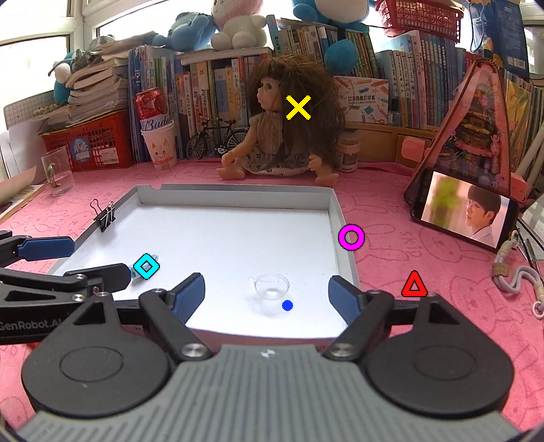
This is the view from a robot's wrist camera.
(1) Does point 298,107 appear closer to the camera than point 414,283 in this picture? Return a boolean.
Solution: false
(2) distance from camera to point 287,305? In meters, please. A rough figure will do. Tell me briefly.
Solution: From the lens, point 287,305 is about 0.21 m away.
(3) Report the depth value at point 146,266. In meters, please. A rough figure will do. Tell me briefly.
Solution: The distance from the camera to point 146,266 is 0.24 m.
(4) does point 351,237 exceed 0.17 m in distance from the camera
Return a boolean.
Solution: true
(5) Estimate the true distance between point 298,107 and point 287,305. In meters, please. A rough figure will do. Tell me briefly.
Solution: The real-world distance between point 298,107 and point 287,305 is approximately 0.30 m.
